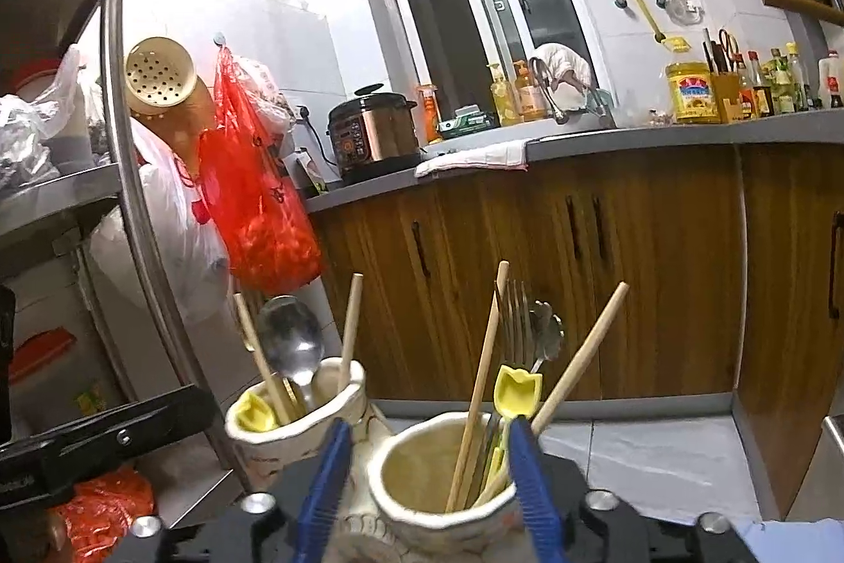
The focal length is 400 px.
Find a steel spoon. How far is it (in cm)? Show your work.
Pixel: (286, 325)
Edge pixels: (275, 298), (311, 385)
Apparent size = √((311 - 275)² + (385 - 298)²) = 94 px
Actual size ≈ 5.8 cm
Depth = focal length · actual size / apparent size = 400 · 5.8 / 94 = 24.7 cm
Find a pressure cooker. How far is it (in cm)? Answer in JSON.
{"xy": [371, 128], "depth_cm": 105.1}
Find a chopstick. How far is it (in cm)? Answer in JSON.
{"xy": [461, 479], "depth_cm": 19.9}
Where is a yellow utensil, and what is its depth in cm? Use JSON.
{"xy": [254, 415], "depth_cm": 21.0}
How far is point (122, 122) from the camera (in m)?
0.326
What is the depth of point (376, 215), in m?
1.045
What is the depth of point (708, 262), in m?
0.755
